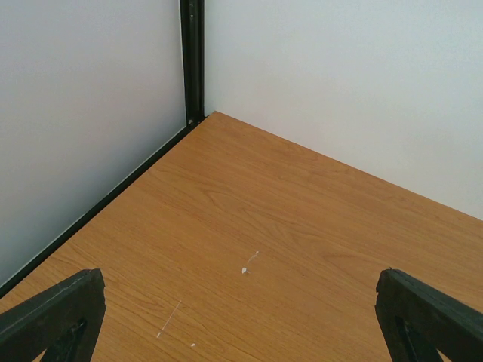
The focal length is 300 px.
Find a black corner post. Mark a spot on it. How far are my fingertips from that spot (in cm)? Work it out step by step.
Where the fingertips would meet: at (240, 288), depth ≈ 9.5 cm
Black corner post: at (197, 90), depth ≈ 59.3 cm
Ahead = object depth − fingertip depth = 59.3 − 9.5 = 49.8 cm
Right of the fingertips ≈ -8.4 cm
Down from the fingertips ≈ -21.9 cm
Distance = √(ahead² + right² + down²) = √(49.8² + (-8.4)² + (-21.9)²) = 55.0 cm
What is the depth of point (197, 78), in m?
0.57
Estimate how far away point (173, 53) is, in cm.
52.7
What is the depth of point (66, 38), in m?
0.34
